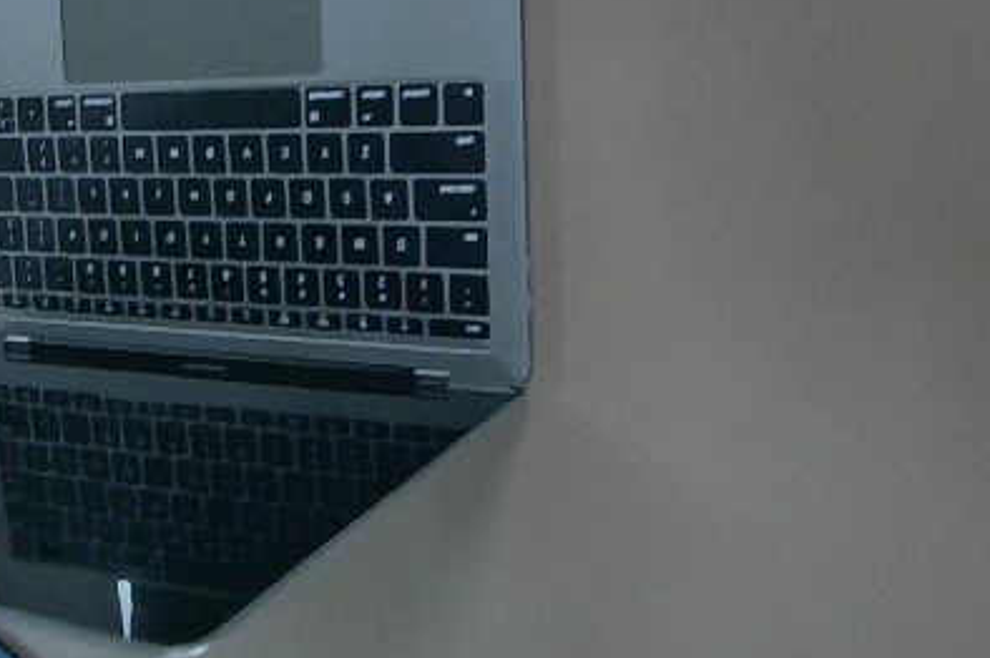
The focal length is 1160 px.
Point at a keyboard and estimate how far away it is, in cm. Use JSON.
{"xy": [300, 209], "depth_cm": 47.7}
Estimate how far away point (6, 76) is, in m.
0.537
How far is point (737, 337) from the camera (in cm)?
41.7
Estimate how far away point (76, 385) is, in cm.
48.7
